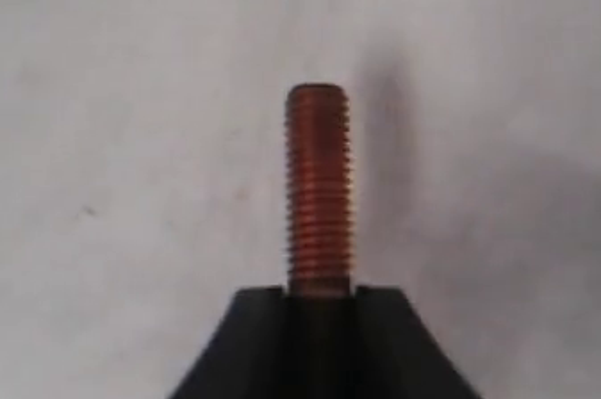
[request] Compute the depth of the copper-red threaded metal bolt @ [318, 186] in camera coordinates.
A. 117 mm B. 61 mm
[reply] A
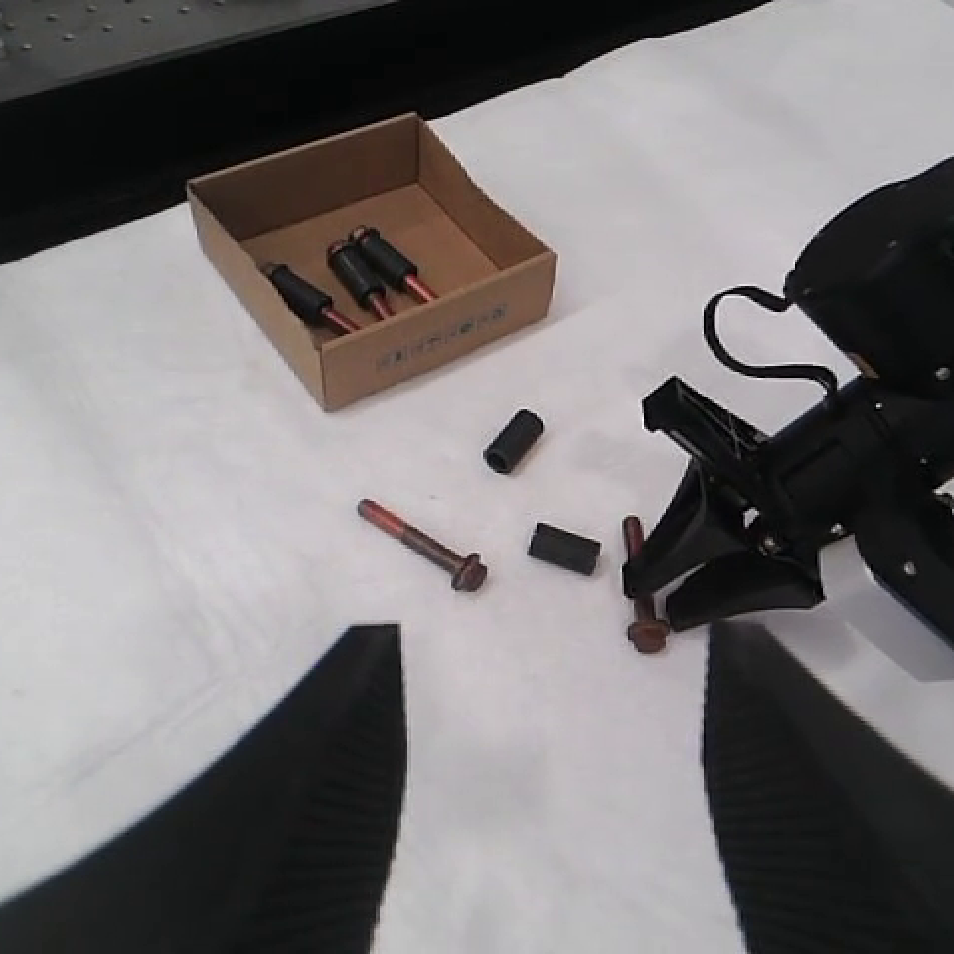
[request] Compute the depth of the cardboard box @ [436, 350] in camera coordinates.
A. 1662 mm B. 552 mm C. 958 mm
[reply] B
